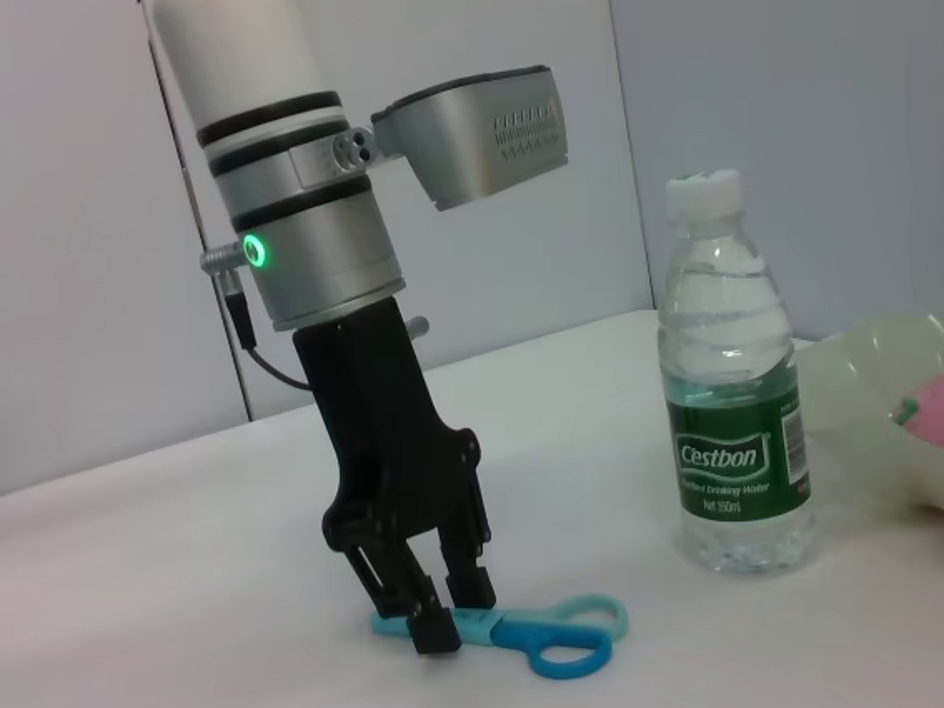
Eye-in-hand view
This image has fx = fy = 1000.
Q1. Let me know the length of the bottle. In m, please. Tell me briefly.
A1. Best guess, 0.178 meters.

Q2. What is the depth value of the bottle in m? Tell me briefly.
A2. Estimated at 0.427 meters.

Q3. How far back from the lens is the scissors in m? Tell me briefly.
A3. Looks like 0.427 meters.

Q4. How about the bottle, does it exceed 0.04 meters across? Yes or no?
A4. yes

